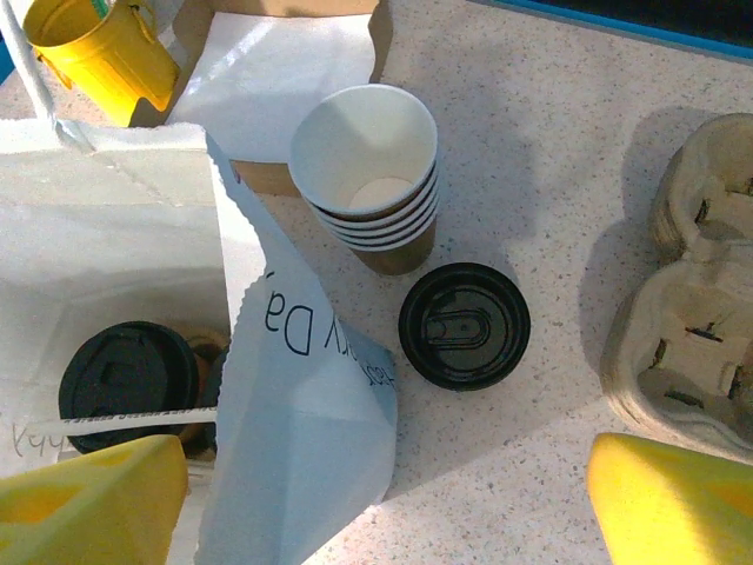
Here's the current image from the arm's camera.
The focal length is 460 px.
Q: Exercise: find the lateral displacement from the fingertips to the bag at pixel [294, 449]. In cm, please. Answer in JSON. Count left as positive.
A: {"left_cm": 3.0}
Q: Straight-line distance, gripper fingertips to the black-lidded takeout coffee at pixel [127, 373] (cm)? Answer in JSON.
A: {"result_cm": 24.5}
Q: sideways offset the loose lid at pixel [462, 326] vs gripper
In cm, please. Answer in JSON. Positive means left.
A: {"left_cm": -5.9}
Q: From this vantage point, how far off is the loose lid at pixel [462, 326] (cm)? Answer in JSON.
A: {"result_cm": 33.4}
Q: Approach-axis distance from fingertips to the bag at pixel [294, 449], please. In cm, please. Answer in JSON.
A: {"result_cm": 4.9}
